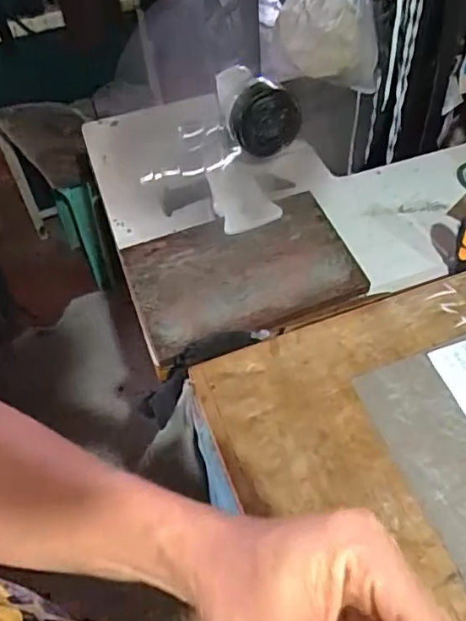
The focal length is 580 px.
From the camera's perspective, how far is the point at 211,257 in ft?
2.536

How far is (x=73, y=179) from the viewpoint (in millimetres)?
1497

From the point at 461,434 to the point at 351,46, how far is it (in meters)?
0.586

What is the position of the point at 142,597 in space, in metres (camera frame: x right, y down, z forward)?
(-0.187, 0.594, 1.245)

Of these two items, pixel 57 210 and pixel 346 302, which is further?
pixel 57 210

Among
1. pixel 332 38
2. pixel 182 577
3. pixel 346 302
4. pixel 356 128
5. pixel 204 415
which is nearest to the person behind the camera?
pixel 182 577

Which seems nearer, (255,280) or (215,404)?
(215,404)

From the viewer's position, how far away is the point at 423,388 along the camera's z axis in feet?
2.066

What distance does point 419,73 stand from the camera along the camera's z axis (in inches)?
38.35

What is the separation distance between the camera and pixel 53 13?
4.762 ft

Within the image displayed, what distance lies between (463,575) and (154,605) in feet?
2.892

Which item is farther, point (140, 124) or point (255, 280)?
point (140, 124)

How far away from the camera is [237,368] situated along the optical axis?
2.144ft

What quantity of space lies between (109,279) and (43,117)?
51.6 centimetres

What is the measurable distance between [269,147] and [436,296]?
27.5cm

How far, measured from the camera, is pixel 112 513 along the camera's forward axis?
0.301m

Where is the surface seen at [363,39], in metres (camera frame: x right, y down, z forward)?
(0.194, -0.404, 0.849)

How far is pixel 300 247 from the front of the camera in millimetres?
776

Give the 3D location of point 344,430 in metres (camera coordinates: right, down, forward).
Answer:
(0.115, 0.124, 0.608)

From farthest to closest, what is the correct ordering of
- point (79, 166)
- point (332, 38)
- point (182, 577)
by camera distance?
point (79, 166) > point (332, 38) > point (182, 577)

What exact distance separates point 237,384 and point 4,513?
341mm

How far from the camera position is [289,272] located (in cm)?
74.7

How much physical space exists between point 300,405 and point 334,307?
153 mm
